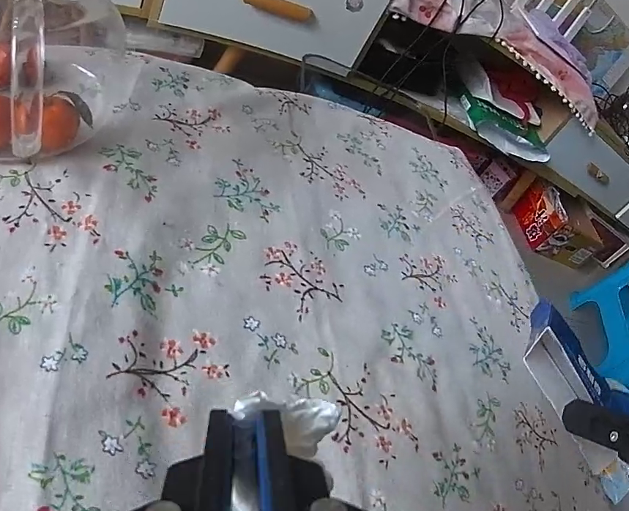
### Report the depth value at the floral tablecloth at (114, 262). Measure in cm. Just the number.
22.0

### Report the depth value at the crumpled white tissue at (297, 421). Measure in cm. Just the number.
13.1

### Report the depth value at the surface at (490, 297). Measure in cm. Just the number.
36.9

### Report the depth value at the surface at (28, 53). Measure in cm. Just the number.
15.9

